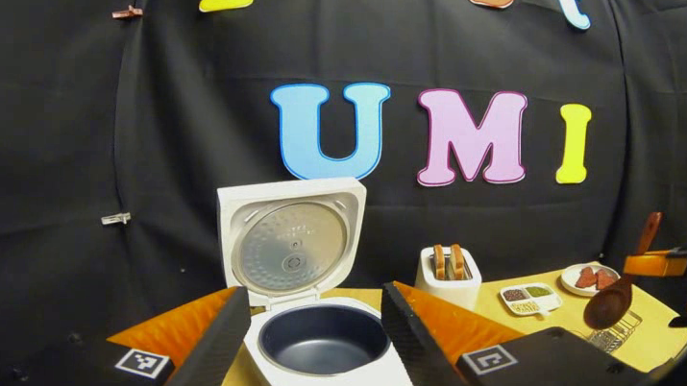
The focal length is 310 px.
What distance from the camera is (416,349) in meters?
0.101

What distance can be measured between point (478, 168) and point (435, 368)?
0.843 metres

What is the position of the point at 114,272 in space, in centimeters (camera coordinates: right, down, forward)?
(-67.3, 30.9, 71.8)

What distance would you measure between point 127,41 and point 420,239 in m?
1.162

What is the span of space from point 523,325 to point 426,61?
32.52 inches

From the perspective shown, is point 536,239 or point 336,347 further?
point 536,239

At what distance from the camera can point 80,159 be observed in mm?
593

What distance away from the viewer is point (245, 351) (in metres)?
0.538

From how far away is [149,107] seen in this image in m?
0.761

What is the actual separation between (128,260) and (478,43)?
133.3 centimetres

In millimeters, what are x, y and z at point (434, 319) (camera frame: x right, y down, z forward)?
(39, 61, 115)

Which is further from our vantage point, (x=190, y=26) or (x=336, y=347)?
(x=190, y=26)

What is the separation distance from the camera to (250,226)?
0.415 meters

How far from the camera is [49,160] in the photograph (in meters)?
0.483

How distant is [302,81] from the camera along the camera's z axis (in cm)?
78.0

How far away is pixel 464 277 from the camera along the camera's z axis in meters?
0.593

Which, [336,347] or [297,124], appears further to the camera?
[297,124]
